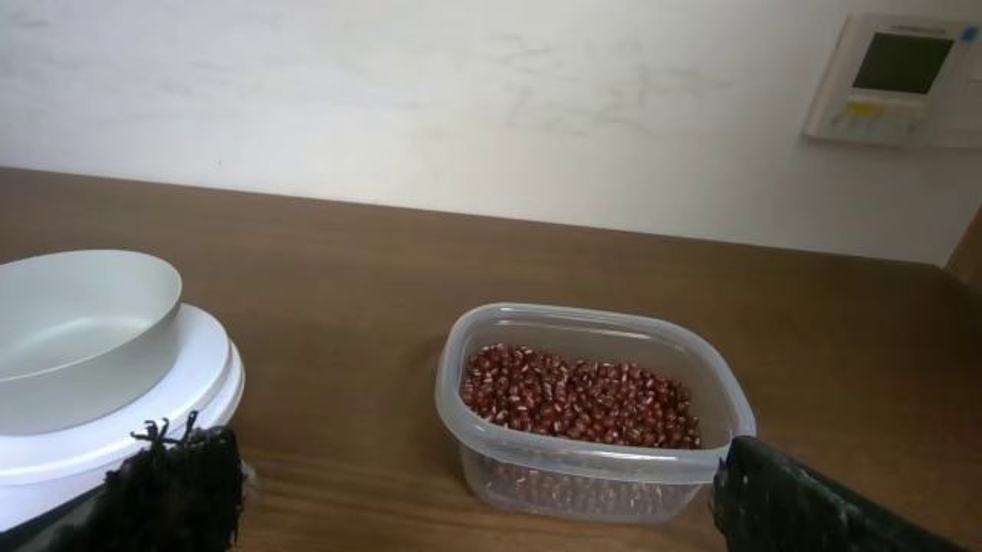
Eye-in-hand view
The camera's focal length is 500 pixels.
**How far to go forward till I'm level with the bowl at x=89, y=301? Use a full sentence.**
For the fingertips to be even with the bowl at x=89, y=301, the arm must advance 19.9 cm.

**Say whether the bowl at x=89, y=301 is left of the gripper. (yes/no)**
Yes.

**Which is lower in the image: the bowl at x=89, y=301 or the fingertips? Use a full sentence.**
In the image, the fingertips appear lower than the bowl at x=89, y=301.

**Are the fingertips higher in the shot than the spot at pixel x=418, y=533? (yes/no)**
Yes.

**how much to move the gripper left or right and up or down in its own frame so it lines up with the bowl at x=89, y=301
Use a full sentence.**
Aligning the claw with the bowl at x=89, y=301 in the gripper's own frame takes 24.9 cm left and 7.1 cm down.

